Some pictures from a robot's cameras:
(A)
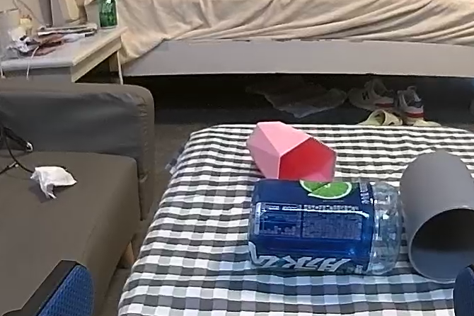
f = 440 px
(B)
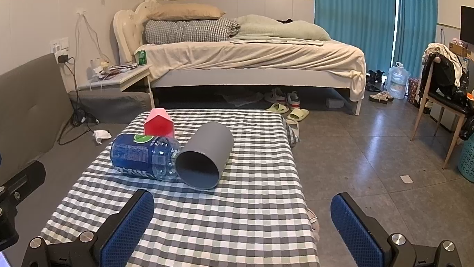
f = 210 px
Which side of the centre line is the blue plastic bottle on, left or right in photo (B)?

left

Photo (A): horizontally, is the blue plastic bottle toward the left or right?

right

